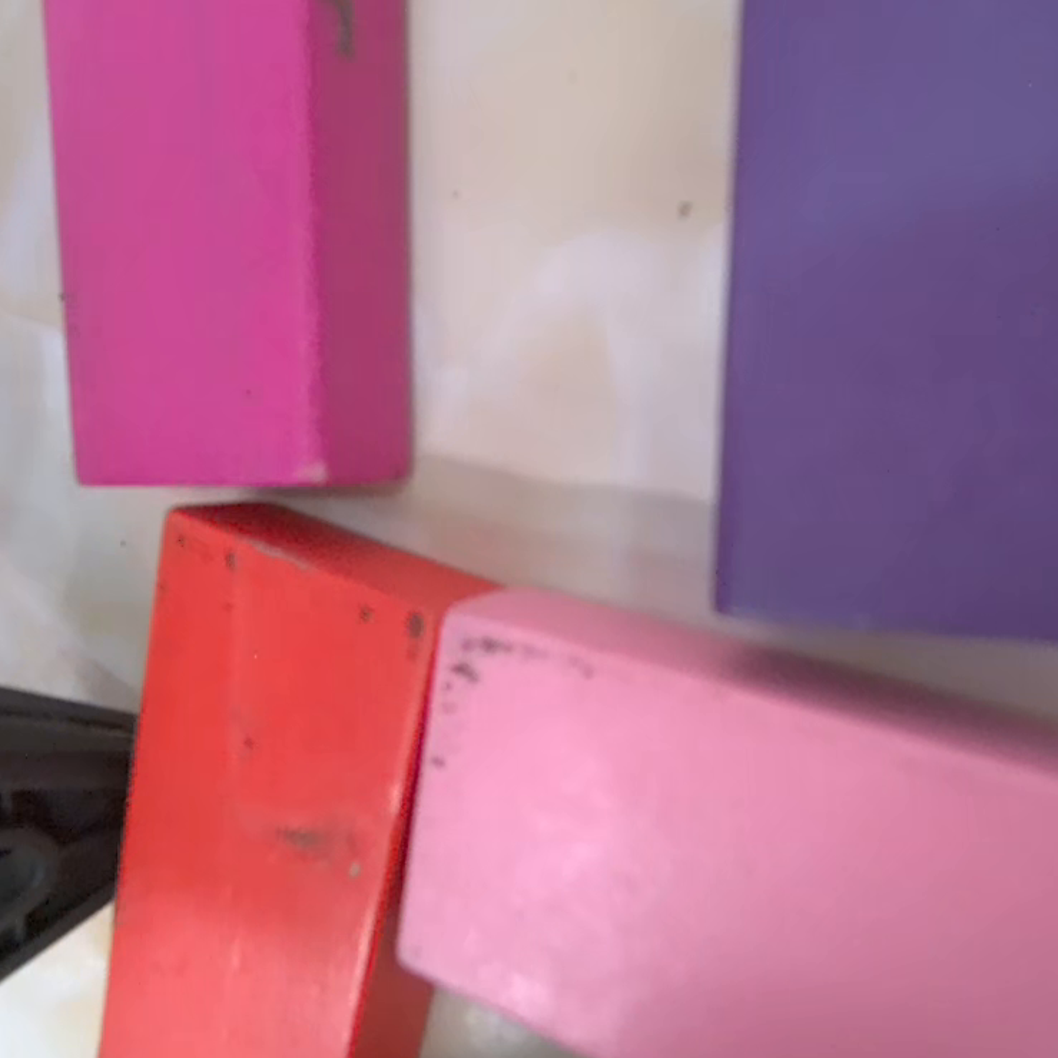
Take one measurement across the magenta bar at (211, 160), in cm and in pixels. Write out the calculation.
True size ≈ 3.1 cm
Endpoints: (53, 162), (408, 158)
Size in pixels = √((408 − 53)² + (162 − 158)²) = 355 px
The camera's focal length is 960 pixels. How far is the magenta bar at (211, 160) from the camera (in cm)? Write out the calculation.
Distance = focal length × true size / size in pixels = 960 × 3.1 / 355 = 8.4 cm
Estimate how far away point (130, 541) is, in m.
0.111
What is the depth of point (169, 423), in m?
0.083
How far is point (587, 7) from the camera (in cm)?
7.6
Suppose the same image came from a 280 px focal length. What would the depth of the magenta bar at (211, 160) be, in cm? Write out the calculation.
Distance = focal length × true size / size in pixels = 280 × 3.1 / 355 = 2.4 cm
